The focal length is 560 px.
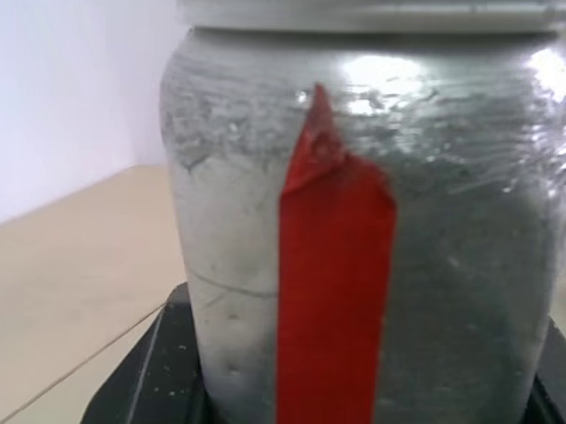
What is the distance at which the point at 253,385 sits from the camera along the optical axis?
5.8cm

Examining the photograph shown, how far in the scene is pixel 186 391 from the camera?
0.06m

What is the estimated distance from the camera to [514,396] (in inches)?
2.33

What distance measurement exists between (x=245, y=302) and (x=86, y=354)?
318mm

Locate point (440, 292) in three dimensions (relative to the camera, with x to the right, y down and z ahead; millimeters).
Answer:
(16, 8, 55)

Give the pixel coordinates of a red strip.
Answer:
[330,337]

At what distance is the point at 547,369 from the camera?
65 mm

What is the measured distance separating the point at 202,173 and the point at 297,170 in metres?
0.01

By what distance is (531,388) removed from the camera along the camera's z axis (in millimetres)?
62

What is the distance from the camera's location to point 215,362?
0.06 metres

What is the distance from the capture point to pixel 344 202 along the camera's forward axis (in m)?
0.06

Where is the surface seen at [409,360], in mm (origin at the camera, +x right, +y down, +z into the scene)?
(13, 15, 55)

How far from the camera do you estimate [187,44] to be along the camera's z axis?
63 mm
